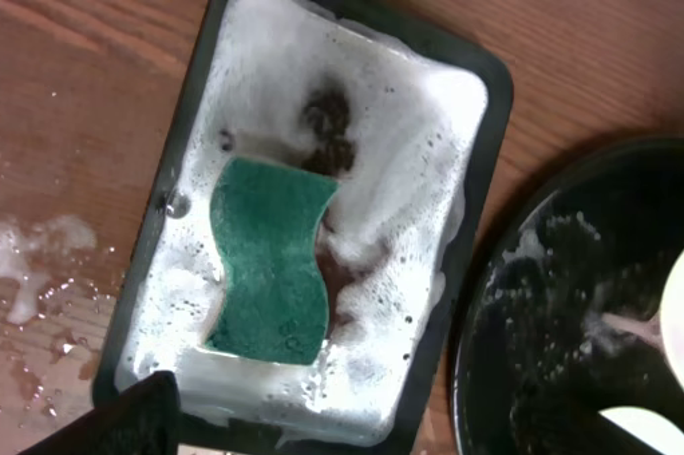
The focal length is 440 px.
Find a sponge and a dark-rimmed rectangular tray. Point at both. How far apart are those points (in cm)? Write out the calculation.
Sponge: pixel (267, 261), depth ~ 25.1 cm
Dark-rimmed rectangular tray: pixel (316, 454), depth ~ 26.5 cm
Offset in the image plane ~ 12.2 cm
Depth offset = 26.5 - 25.1 = 1.4 cm
Distance = sqrt(offset in the image plane**2 + depth offset**2) = sqrt(12.2**2 + 1.4**2) = 12.3 cm
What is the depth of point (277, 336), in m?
0.255
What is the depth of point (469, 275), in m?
0.307
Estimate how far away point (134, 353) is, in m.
0.251
